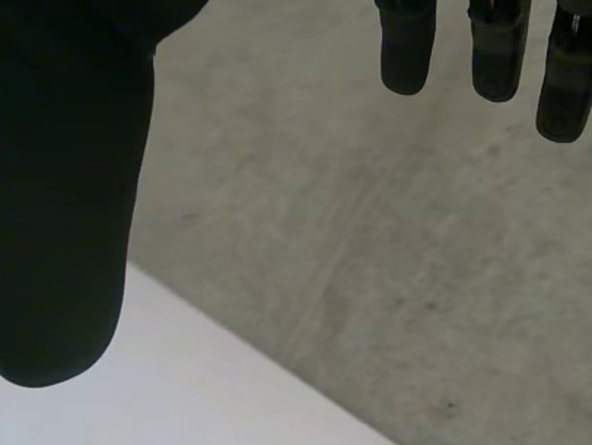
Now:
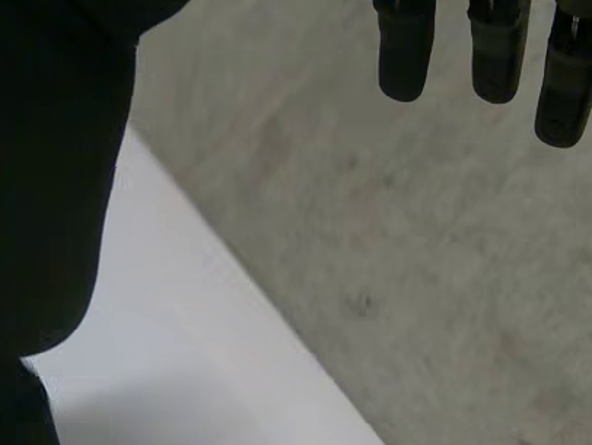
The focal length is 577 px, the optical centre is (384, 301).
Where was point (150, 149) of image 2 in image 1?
[245, 340]
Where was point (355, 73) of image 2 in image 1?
[378, 233]
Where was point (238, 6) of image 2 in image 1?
[275, 213]
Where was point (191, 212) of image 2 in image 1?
[291, 379]
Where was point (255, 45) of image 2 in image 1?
[297, 237]
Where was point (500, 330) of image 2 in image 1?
[564, 395]
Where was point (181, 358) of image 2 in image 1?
out of view
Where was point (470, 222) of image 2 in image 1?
[508, 317]
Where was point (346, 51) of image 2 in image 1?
[366, 219]
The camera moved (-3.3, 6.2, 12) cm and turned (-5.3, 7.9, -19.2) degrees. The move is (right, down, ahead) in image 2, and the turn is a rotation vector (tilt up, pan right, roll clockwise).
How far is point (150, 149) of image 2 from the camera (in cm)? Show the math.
Match in image 1: (245, 340)
Lens distortion: small
With the camera's turn undone = (245, 340) rotated by (5.3, -7.9, 19.2) degrees = (162, 224)
Shift in y = 224 - 149 = 75 px
Pixels from centre = 224 - 301 = -77 px
Depth = (focal length × move down - pixels from centre × move ahead) / shift = (577 × 6.2 - (-77) × 12) / 75 = (3577.4 - (-924)) / 75 = 4501.4 / 75 = 60.0 cm
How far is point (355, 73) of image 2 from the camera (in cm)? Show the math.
Match in image 1: (378, 233)
Lens distortion: small
With the camera's turn undone = (378, 233) rotated by (5.3, -7.9, 19.2) degrees = (331, 167)
Shift in y = 167 - 73 = 94 px
Pixels from centre = 167 - 301 = -134 px
Depth = (focal length × move down - pixels from centre × move ahead) / shift = (577 × 6.2 - (-134) × 12) / 94 = (3577.4 - (-1608)) / 94 = 5185.4 / 94 = 55.2 cm
